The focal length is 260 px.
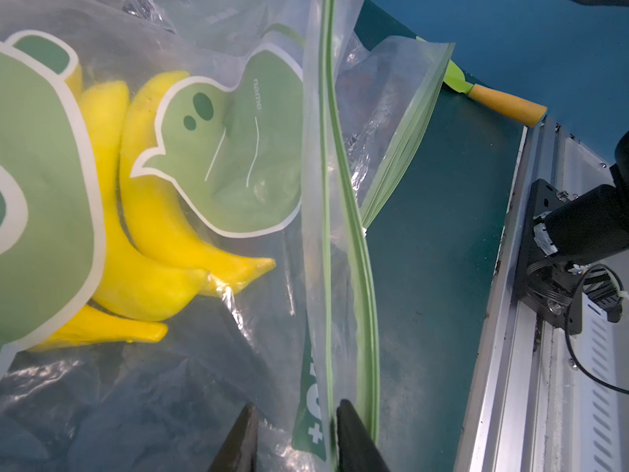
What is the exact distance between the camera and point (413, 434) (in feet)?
0.580

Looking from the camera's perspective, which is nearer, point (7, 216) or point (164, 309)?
point (7, 216)

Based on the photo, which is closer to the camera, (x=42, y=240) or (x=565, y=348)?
(x=42, y=240)

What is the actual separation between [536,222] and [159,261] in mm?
375

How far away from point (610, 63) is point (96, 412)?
2.207 feet

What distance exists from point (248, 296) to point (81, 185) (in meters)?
0.099

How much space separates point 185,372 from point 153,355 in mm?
19

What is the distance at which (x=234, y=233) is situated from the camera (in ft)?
0.546

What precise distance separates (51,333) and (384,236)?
22.4cm

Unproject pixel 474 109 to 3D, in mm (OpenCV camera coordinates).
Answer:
(230, -171, 404)

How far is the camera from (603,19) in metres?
0.387

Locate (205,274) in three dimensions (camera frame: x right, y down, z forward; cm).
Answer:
(-6.1, 2.0, 14.2)

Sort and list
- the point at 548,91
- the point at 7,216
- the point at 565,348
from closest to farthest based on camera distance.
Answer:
the point at 7,216 < the point at 565,348 < the point at 548,91

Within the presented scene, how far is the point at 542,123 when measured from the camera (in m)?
0.455

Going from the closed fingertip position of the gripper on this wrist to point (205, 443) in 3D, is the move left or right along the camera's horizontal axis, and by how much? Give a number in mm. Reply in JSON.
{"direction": "left", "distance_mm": 51}

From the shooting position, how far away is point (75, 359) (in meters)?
0.124

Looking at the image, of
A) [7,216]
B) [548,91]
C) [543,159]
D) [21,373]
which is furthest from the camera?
[548,91]

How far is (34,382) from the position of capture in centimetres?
11.6

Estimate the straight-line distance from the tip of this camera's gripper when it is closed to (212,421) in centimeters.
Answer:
7.5

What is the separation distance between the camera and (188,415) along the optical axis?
132 millimetres

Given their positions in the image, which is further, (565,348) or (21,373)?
(565,348)

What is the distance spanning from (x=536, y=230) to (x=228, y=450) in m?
0.361

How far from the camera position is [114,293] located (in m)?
0.123

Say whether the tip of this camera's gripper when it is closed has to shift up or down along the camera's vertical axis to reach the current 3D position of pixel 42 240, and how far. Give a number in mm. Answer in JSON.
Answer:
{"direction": "up", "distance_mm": 52}

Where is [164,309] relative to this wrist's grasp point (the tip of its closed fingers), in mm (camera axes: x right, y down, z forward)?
(-72, -18, 38)

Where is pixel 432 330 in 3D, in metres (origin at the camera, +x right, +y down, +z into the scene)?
(0.095, 0.072, 0.218)

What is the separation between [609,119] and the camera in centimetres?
44.0
